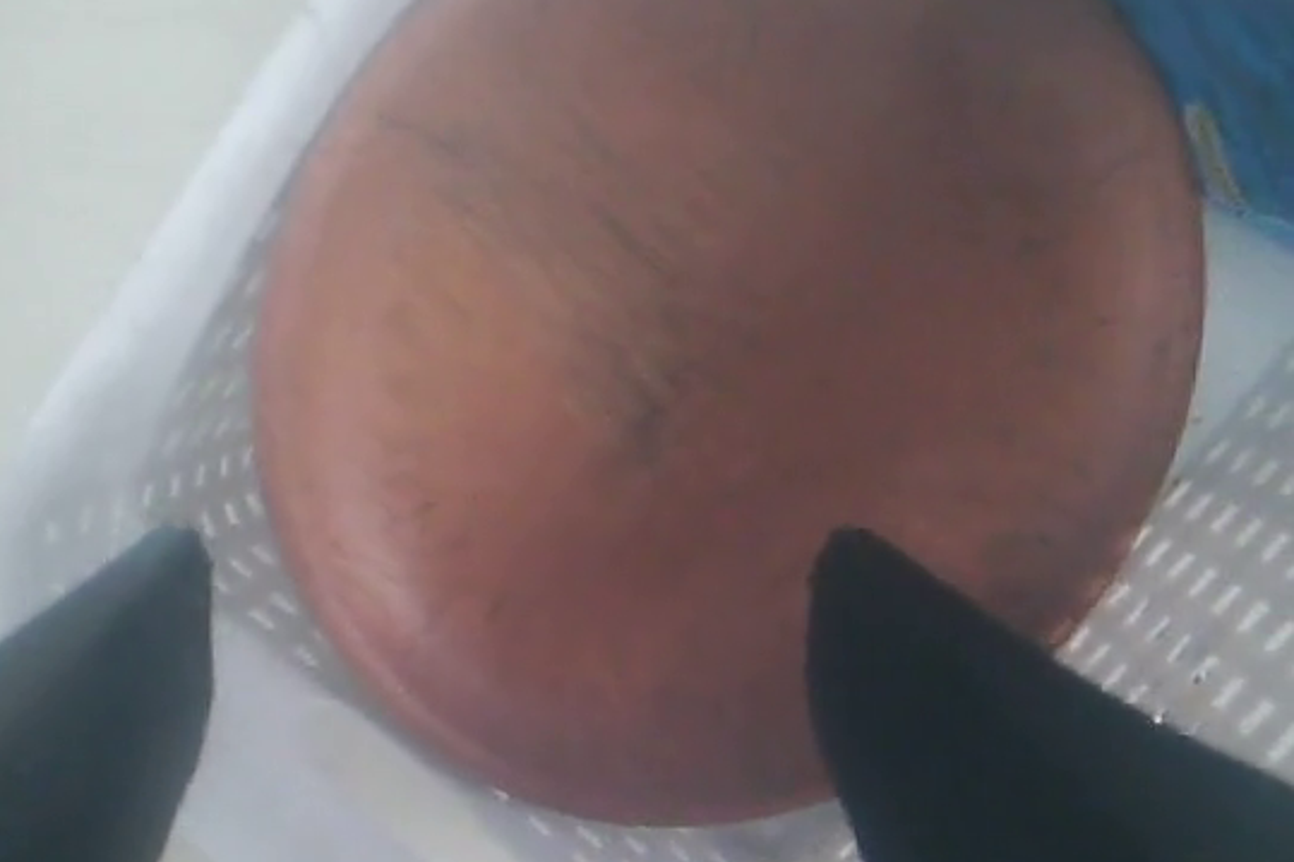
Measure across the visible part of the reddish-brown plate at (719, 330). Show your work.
Real span ≈ 14.3 cm
Opposite edges: (306, 600), (1141, 57)
Apparent span = sqrt((1141 - 306)^2 + (600 - 57)^2) = 996 px
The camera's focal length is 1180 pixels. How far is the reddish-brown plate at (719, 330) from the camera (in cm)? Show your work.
Distance = focal length * real span / apparent span = 1180 * 14.3 / 996 = 16.9 cm
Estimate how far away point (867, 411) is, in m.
0.183
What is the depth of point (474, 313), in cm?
17.0
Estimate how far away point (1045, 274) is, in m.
0.180
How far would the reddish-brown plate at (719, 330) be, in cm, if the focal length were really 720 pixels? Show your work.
Distance = focal length * real span / apparent span = 720 * 14.3 / 996 = 10.3 cm
